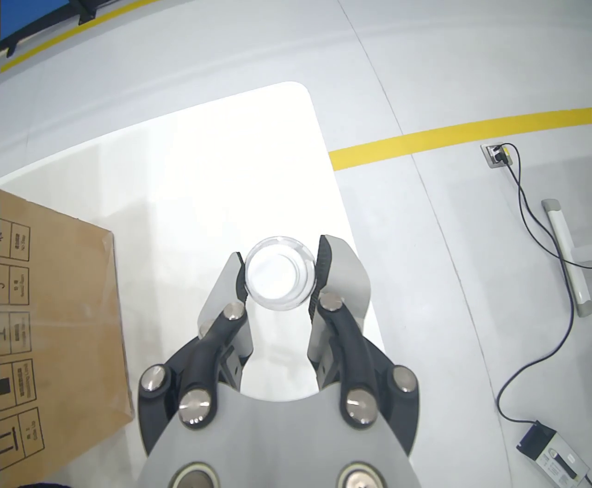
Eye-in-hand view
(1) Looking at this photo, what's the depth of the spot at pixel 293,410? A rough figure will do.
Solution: 6 centimeters
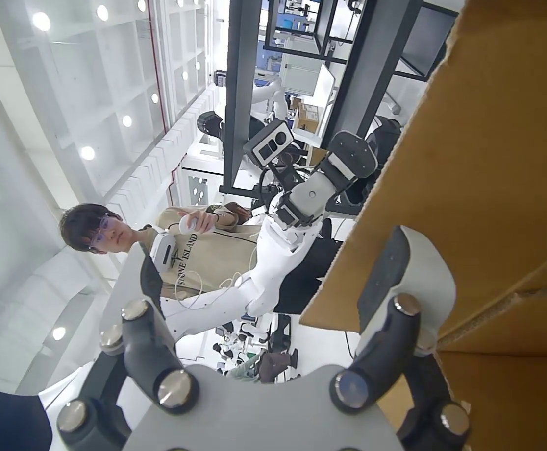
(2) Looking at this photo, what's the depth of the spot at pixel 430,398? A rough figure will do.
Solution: 7 centimeters
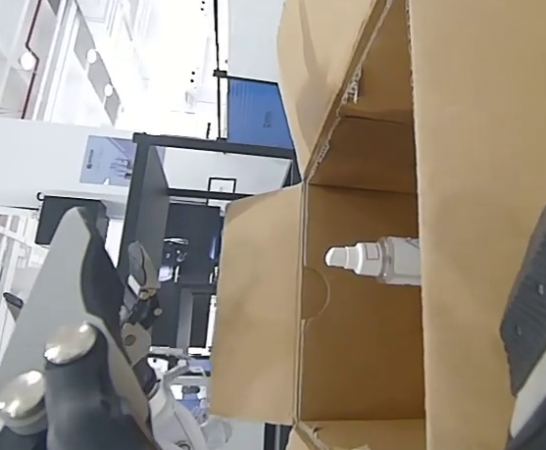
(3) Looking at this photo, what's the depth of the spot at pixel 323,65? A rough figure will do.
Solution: 33 centimeters
